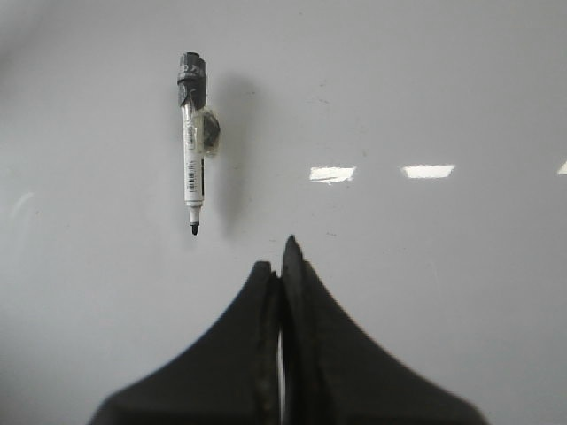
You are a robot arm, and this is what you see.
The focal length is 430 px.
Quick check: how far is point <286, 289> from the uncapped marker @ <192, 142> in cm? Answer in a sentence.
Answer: I get 22.1 centimeters.
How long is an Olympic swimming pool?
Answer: An Olympic swimming pool is 50 metres long.
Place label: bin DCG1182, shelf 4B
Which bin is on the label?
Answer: DCG1182
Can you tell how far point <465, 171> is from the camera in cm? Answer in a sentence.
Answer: Its depth is about 34.2 centimeters.
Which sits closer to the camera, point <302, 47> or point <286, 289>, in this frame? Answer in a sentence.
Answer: I'd say point <286, 289>.
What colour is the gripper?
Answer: Black
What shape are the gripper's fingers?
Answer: They are long and taper to narrow tips.
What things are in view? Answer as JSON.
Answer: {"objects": ["marker", "white surface", "dark gripper fingers"]}
